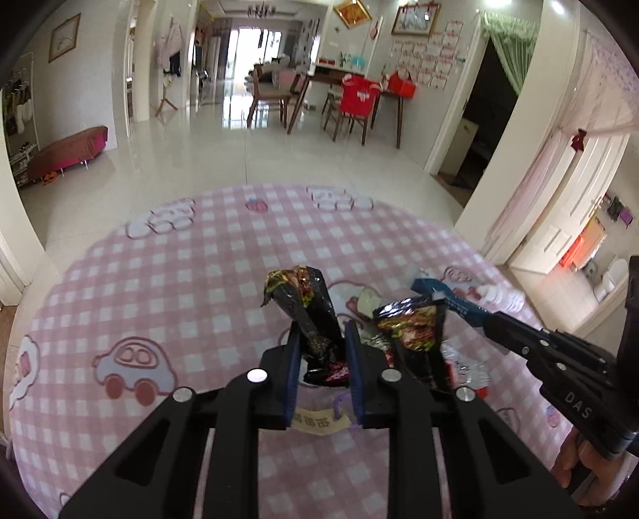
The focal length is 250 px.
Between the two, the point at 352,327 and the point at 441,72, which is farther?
the point at 441,72

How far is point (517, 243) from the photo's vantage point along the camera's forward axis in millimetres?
1341

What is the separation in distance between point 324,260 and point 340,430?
12.9cm

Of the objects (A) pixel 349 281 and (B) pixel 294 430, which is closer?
(B) pixel 294 430

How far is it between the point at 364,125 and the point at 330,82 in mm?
613

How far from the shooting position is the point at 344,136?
8.437 feet

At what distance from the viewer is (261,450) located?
0.323ft

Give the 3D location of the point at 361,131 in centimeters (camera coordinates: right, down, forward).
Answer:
(51.1, -176.0, 283.2)

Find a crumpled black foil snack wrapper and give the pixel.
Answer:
(308, 304)

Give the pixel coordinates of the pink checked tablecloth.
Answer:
(168, 280)

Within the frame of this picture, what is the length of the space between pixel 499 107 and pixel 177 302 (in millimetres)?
2857

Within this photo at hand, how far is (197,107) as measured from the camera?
9.334 ft

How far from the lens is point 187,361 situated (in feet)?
0.398

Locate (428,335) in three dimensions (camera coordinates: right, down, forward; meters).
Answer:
(0.067, 0.044, 0.140)

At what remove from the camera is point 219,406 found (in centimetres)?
6.1

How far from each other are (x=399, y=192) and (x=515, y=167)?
964mm

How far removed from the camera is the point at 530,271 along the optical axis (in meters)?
1.564

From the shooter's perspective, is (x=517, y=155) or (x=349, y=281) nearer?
(x=349, y=281)

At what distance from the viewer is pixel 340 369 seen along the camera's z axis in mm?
109
